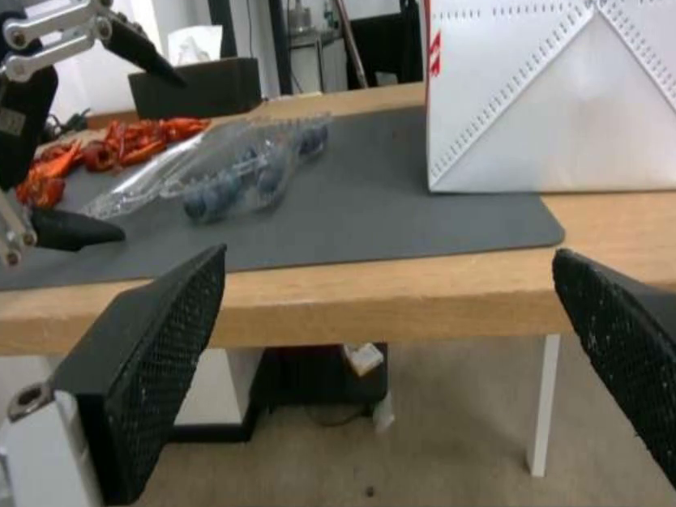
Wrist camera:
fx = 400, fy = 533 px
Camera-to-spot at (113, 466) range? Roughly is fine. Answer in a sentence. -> In camera coordinates, the spot at (113, 466) has a depth of 7 cm.
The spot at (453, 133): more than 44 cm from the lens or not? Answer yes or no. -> no
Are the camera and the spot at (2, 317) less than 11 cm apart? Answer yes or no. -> no
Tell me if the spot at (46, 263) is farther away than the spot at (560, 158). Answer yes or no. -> yes
